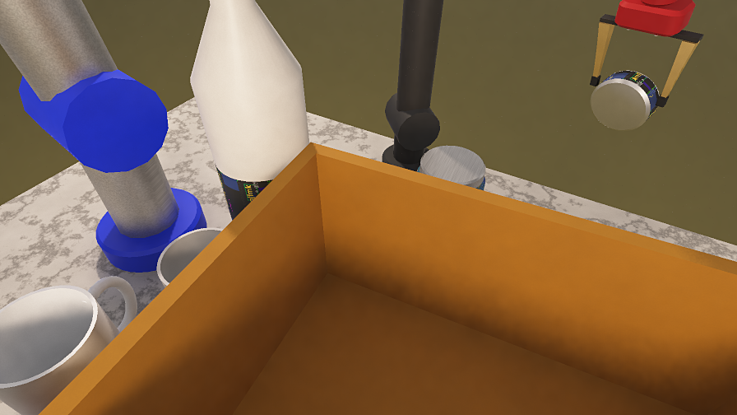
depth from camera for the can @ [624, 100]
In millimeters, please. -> 604 mm.
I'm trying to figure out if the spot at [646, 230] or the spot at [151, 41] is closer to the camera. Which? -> The spot at [646, 230].
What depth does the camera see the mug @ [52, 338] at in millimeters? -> 367 mm.
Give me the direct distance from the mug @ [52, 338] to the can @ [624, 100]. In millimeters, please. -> 743 mm.
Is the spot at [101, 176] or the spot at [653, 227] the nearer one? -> The spot at [101, 176].
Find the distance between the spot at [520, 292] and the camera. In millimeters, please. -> 363 mm.
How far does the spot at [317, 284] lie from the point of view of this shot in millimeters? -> 457 mm.
